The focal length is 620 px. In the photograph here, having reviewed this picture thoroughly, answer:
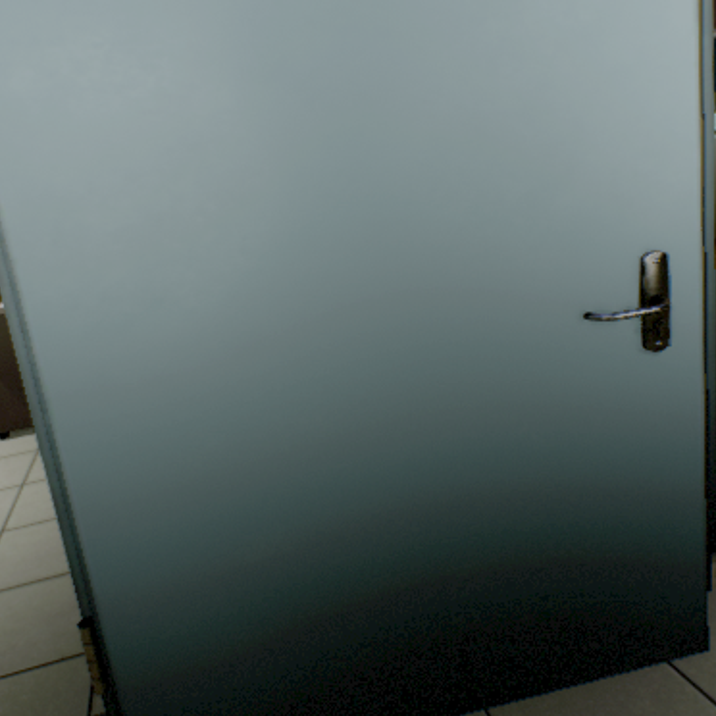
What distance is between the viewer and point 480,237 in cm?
131

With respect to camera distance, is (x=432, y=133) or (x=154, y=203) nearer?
(x=154, y=203)

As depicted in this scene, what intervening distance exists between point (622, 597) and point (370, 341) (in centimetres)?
93

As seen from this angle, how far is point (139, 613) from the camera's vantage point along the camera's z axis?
4.37 ft

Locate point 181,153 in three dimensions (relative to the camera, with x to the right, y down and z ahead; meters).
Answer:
(-0.34, -0.39, 1.11)

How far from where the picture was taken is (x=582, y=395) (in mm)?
1461

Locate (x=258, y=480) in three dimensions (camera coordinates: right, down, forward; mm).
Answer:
(-218, 256, 1322)

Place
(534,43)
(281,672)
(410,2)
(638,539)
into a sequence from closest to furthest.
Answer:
1. (410,2)
2. (534,43)
3. (281,672)
4. (638,539)

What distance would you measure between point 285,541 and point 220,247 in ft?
2.16

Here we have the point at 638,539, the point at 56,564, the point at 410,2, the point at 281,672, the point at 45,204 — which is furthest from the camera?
the point at 56,564

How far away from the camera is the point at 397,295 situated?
1.29 metres

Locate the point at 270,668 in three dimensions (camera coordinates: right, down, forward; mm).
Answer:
(-209, 702, 1445)

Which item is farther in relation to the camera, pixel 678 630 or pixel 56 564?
pixel 56 564

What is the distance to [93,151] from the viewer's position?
1.07 metres

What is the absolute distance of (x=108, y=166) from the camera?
1.09m

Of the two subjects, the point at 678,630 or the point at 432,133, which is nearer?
the point at 432,133

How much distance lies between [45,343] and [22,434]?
10.8ft

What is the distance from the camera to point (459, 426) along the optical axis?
1.41 m

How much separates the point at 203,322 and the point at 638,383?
99 cm

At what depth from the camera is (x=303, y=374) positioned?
1.29 metres

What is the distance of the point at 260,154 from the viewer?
3.78 feet

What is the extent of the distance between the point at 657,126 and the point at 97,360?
126cm

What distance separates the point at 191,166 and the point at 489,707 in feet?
4.89
